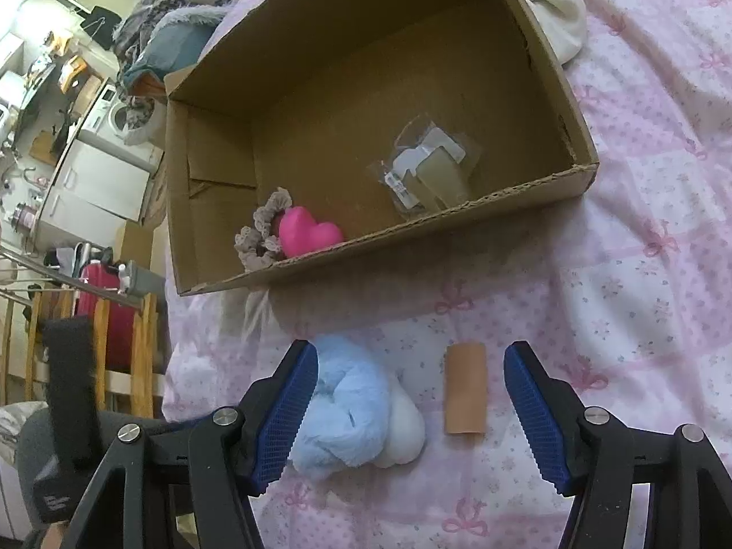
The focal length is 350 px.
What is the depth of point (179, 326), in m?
0.381
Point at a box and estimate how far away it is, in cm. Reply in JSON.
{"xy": [411, 20], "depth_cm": 23.7}
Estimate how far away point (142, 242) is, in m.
1.753
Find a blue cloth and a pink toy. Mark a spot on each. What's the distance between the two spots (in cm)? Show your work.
Blue cloth: pixel (347, 417), depth ≈ 16.1 cm
Pink toy: pixel (300, 234), depth ≈ 25.0 cm
Gap in the image plane ≈ 10.9 cm
Depth gap = 25.0 − 16.1 = 8.9 cm
Straight-line distance = √(gap in the image plane² + depth gap²) = √(10.9² + 8.9²) = 14.1 cm
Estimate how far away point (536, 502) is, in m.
0.131
